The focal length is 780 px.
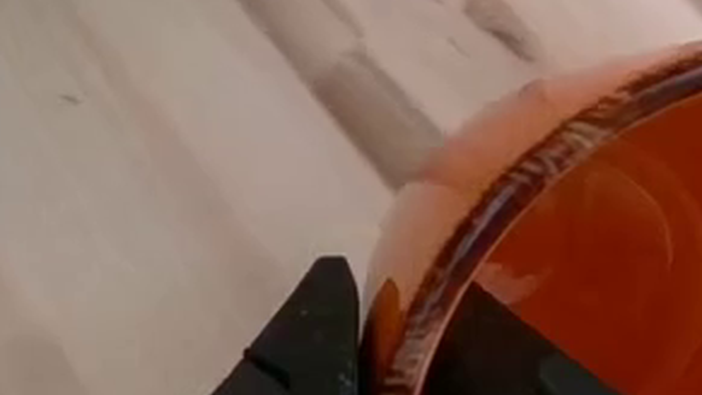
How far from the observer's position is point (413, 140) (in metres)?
0.290

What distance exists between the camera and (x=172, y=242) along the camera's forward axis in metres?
0.268

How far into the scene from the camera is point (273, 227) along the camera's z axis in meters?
0.260

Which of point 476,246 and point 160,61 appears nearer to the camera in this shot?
point 476,246

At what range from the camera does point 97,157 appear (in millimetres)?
270

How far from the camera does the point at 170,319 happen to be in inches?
10.66

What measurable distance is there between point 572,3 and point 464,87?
47 mm

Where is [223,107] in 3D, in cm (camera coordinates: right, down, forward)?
(-4.3, -3.0, 25.9)

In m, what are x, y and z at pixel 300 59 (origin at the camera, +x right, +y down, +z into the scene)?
(-0.019, -0.053, 0.295)

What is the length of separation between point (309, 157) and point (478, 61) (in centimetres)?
7.4

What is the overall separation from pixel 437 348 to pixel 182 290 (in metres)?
0.201

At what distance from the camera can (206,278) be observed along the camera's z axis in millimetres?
266

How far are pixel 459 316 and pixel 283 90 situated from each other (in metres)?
0.177

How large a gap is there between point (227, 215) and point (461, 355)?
192 mm

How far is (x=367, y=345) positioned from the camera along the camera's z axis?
0.275ft

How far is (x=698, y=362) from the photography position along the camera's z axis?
14.6 centimetres

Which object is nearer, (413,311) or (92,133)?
(413,311)

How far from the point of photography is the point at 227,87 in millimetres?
258

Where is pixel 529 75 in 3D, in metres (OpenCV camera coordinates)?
(0.062, -0.043, 0.279)

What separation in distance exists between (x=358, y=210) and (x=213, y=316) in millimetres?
63
